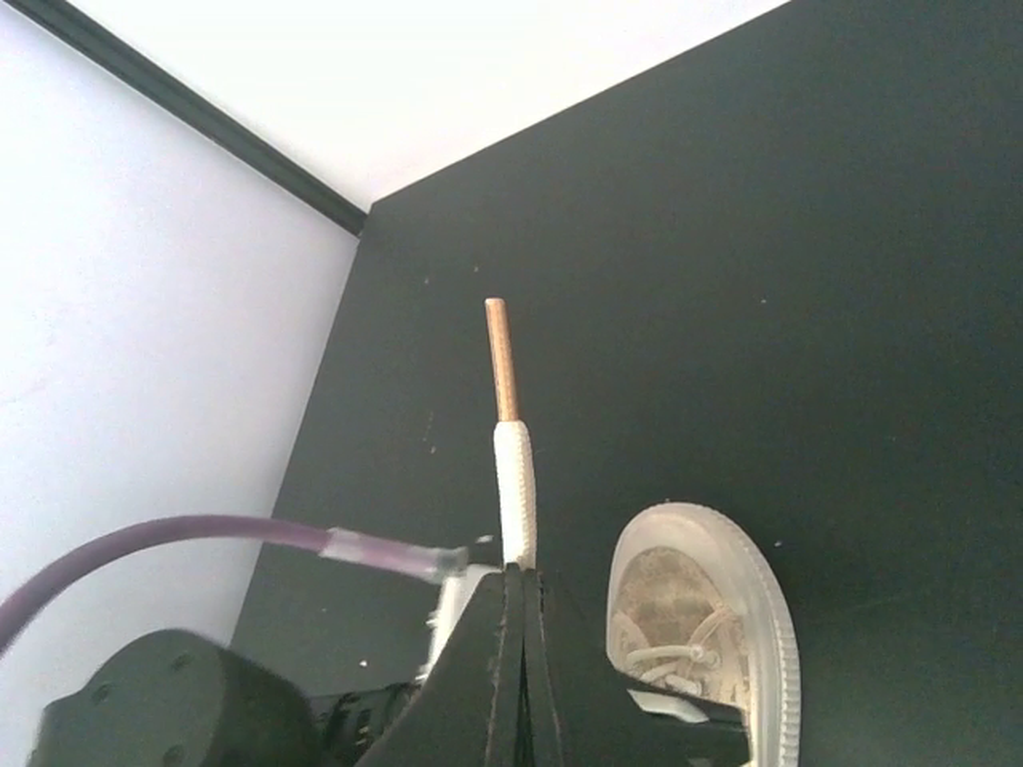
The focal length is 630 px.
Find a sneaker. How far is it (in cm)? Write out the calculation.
Position in the image: (697, 611)
Opposite edges: (606, 635), (793, 635)
Apparent span = 793 - 606 = 187 px
Real span ≈ 10.0 cm
Distance = focal length × real span / apparent span = 630 × 10.0 / 187 = 33.7 cm
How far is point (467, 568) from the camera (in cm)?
20.7
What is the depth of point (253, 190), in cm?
86.4
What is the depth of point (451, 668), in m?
0.06
